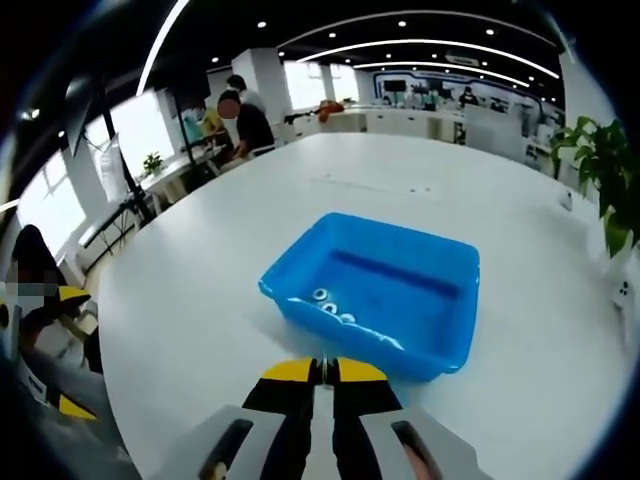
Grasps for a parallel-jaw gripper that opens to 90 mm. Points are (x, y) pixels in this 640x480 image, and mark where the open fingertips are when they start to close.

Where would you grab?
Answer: [[325, 355], [361, 320]]

